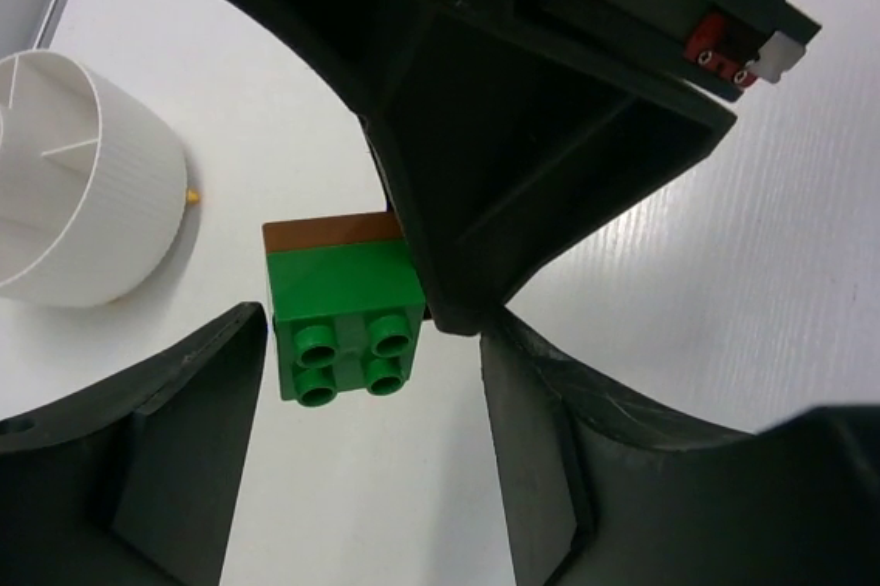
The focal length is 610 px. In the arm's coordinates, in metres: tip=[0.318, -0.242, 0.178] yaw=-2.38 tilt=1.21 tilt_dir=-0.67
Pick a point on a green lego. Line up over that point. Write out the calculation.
Green lego: pixel (347, 299)
Spot straight below the gripper: (370, 318)
Offset right in the picture ≈ 0.005 m (measured in the arm's xy plane; from this camera angle, the point appears left of the landing spot)
Offset up in the picture ≈ -0.001 m
Picture right, in the arm's axes = (cos(yaw), sin(yaw)) = (cos(-2.38), sin(-2.38)) = (-0.724, -0.690)
Picture up, in the arm's axes = (-sin(yaw), cos(yaw)) = (0.690, -0.724)
Move = offset right · picture right + offset up · picture up = 0.005 · (-0.724, -0.690) + (-0.001) · (0.690, -0.724) = (-0.004, -0.003) m
Goal = tip + move = (0.318, -0.242) + (-0.004, -0.003) = (0.314, -0.245) m
Distance to move = √((-0.004)² + (-0.003)²) = 0.005 m
Lined up before the move (within 0.02 m)? 0.005 < 0.02, so yes
